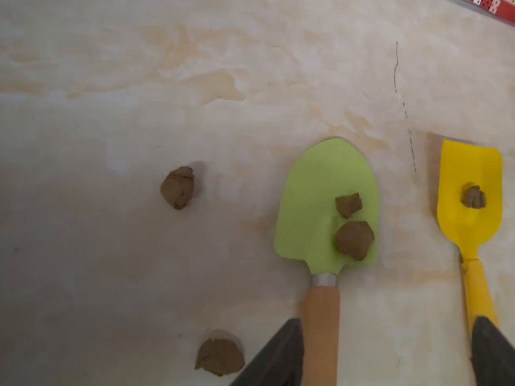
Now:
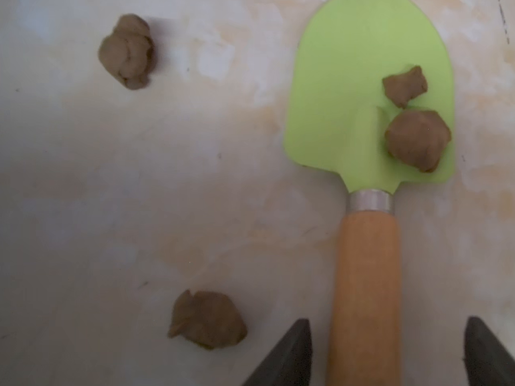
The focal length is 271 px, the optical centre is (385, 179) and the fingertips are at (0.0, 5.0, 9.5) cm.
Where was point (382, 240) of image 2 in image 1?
[330, 304]
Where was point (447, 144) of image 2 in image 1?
[372, 242]
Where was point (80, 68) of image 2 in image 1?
[146, 195]
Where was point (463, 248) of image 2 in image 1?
[380, 306]
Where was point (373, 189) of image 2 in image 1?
[326, 273]
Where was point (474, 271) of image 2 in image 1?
[387, 321]
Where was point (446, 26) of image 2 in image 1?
[377, 162]
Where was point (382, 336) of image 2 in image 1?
[329, 357]
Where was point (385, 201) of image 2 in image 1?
[333, 280]
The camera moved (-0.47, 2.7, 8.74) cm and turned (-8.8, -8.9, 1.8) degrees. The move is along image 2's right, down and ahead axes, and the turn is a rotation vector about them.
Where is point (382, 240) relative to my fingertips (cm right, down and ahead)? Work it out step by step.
In image 1: (330, 304)
Lens distortion: small, but non-square pixels can throw off triangulation
Estimated depth ≈ 9.4 cm
Right of the camera = (x − centre x) × depth ÷ focal length = (382 − 385) × 9.4 ÷ 271 = -0.1 cm
Down from the camera = (y − centre y) × depth ÷ focal length = (240 − 179) × 9.4 ÷ 271 = 2.1 cm
Offset = (right, down, depth) − fingertips = (-0.1, 2.1, 9.4) − (0.0, 5.0, 9.5) = (-0.1, -2.9, -0.1) cm
Would the fingertips close on that exact spot? no
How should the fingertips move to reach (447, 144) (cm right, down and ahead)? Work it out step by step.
In image 1: (372, 242)
Lens distortion: small, but non-square pixels can throw off triangulation
Estimated depth ≈ 12.3 cm
Right of the camera = (x − centre x) × depth ÷ focal length = (447 − 385) × 12.3 ÷ 271 = 2.8 cm
Down from the camera = (y − centre y) × depth ÷ focal length = (144 − 179) × 12.3 ÷ 271 = -1.6 cm
Offset = (right, down, depth) − fingertips = (2.8, -1.6, 12.3) − (0.0, 5.0, 9.5) = (2.8, -6.6, 2.8) cm
Would the fingertips close on that exact spot? no
